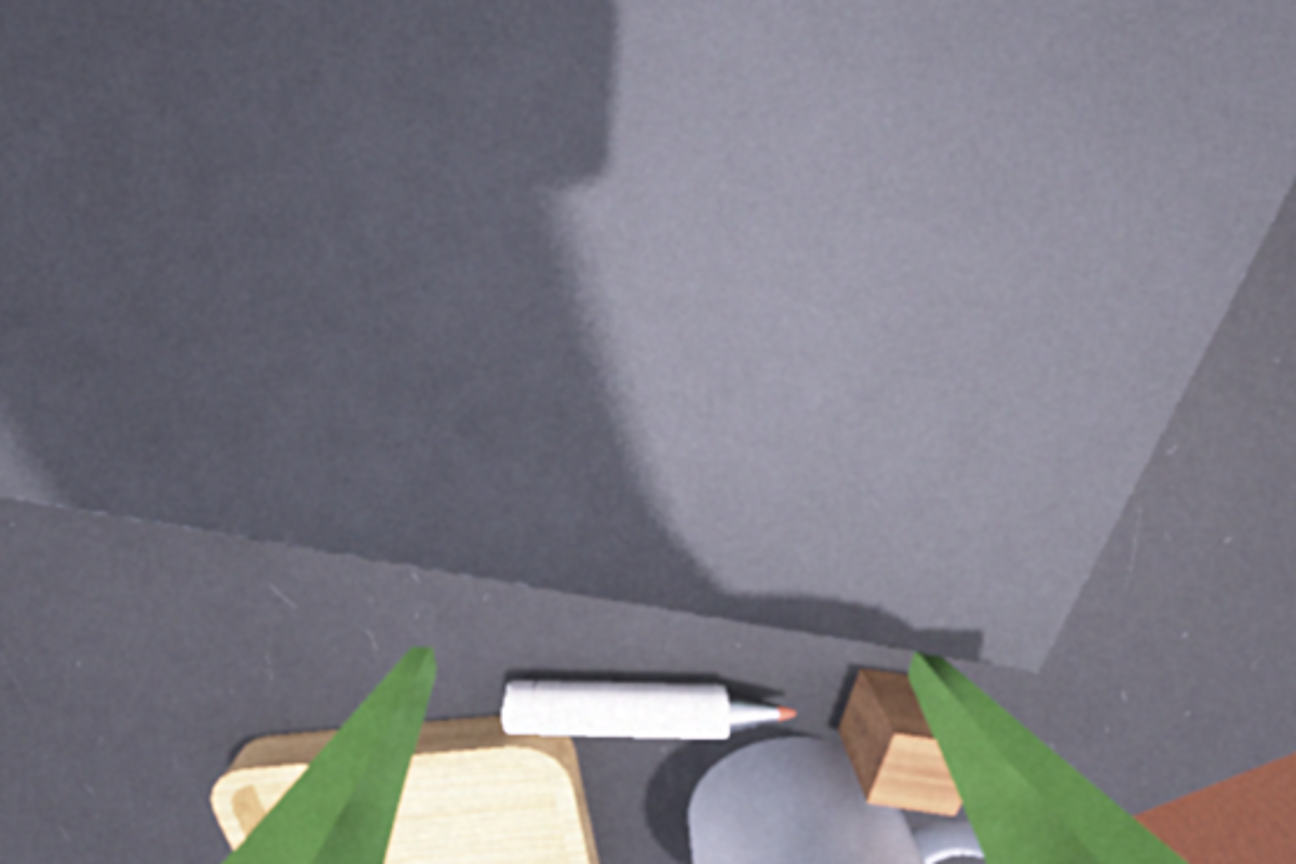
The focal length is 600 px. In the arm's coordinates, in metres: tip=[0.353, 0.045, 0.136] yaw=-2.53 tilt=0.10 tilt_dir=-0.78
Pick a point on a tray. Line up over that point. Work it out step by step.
Tray: pixel (459, 834)
Going straight down, the gripper lands at: (653, 473)
Gap right in the picture ≈ -0.074 m
Gap up in the picture ≈ -0.158 m
Picture right, in the arm's axes = (cos(yaw), sin(yaw)) = (cos(-2.53), sin(-2.53)) = (-0.819, -0.574)
Picture up, in the arm's axes = (-sin(yaw), cos(yaw)) = (0.574, -0.819)
Move = gap right × picture right + gap up × picture up = -0.074 × (-0.819, -0.574) + (-0.158) × (0.574, -0.819) = (-0.030, 0.172) m
Target = tip + move = (0.353, 0.045) + (-0.030, 0.172) = (0.323, 0.217) m
Length of the move = √((-0.030)² + 0.172²) = 0.175 m
Lined up before the move (within 0.02 m)? 0.175 ≥ 0.02, so no
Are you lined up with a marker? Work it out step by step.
Marker: pixel (632, 710)
Going straight down, the gripper lands at: (653, 473)
Gap right in the picture ≈ -0.005 m
Gap up in the picture ≈ -0.081 m
Picture right, in the arm's axes = (cos(yaw), sin(yaw)) = (cos(-2.53), sin(-2.53)) = (-0.819, -0.574)
Picture up, in the arm's axes = (-sin(yaw), cos(yaw)) = (0.574, -0.819)
Move = gap right × picture right + gap up × picture up = -0.005 × (-0.819, -0.574) + (-0.081) × (0.574, -0.819) = (-0.042, 0.069) m
Target = tip + move = (0.353, 0.045) + (-0.042, 0.069) = (0.311, 0.114) m
Length of the move = √((-0.042)² + 0.069²) = 0.081 m
Lined up (within 0.02 m)? 0.081 ≥ 0.02, so no
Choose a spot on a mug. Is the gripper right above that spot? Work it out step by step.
Mug: pixel (815, 858)
Going straight down, the gripper lands at: (653, 473)
Gap right in the picture ≈ 0.050 m
Gap up in the picture ≈ -0.107 m
Picture right, in the arm's axes = (cos(yaw), sin(yaw)) = (cos(-2.53), sin(-2.53)) = (-0.819, -0.574)
Picture up, in the arm's axes = (-sin(yaw), cos(yaw)) = (0.574, -0.819)
Move = gap right × picture right + gap up × picture up = 0.050 × (-0.819, -0.574) + (-0.107) × (0.574, -0.819) = (-0.102, 0.059) m
Target = tip + move = (0.353, 0.045) + (-0.102, 0.059) = (0.251, 0.104) m
Length of the move = √((-0.102)² + 0.059²) = 0.118 m
Lined up (within 0.02 m)? 0.118 ≥ 0.02, so no
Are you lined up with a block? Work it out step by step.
Block: pixel (895, 745)
Going straight down, the gripper lands at: (653, 473)
Gap right in the picture ≈ 0.076 m
Gap up in the picture ≈ -0.079 m
Picture right, in the arm's axes = (cos(yaw), sin(yaw)) = (cos(-2.53), sin(-2.53)) = (-0.819, -0.574)
Picture up, in the arm's axes = (-sin(yaw), cos(yaw)) = (0.574, -0.819)
Move = gap right × picture right + gap up × picture up = 0.076 × (-0.819, -0.574) + (-0.079) × (0.574, -0.819) = (-0.108, 0.021) m
Target = tip + move = (0.353, 0.045) + (-0.108, 0.021) = (0.245, 0.066) m
Length of the move = √((-0.108)² + 0.021²) = 0.110 m
Lined up (within 0.02 m)? 0.110 ≥ 0.02, so no
